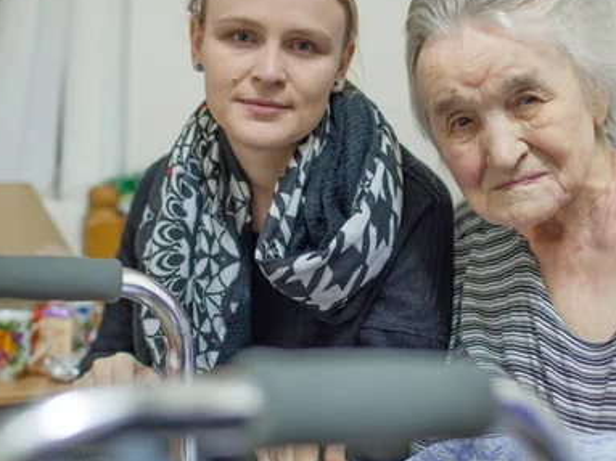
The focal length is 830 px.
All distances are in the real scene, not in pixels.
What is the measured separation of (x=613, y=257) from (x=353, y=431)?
62 centimetres

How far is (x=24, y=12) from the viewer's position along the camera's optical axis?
2089 mm

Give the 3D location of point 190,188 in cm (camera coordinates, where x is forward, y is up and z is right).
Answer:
(116, 6, -16)

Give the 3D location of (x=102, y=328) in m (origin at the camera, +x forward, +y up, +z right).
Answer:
(1.24, -0.14, -0.30)

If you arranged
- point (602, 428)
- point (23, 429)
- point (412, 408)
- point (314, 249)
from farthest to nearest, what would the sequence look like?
point (314, 249), point (602, 428), point (412, 408), point (23, 429)

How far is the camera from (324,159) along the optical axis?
108 cm

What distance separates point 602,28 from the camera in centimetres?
91

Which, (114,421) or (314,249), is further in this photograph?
(314,249)

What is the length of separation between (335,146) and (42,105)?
1.29m

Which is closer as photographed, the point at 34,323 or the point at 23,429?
the point at 23,429

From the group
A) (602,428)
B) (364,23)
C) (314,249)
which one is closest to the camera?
(602,428)

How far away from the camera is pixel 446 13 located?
36.3 inches

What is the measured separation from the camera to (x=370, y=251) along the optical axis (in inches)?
39.4

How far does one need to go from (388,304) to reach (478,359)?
0.14 m

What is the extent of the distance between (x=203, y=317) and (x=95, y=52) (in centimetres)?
126

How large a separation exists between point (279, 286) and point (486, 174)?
11.6 inches

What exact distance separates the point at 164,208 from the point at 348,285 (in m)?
0.30

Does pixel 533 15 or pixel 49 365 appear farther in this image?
pixel 49 365

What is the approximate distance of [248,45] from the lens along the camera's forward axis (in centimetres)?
105

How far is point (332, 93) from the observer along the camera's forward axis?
1.14 meters

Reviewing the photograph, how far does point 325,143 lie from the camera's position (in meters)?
1.09

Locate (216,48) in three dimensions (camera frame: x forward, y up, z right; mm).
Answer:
(1063, 232, -117)

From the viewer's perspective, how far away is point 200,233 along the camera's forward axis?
3.75ft
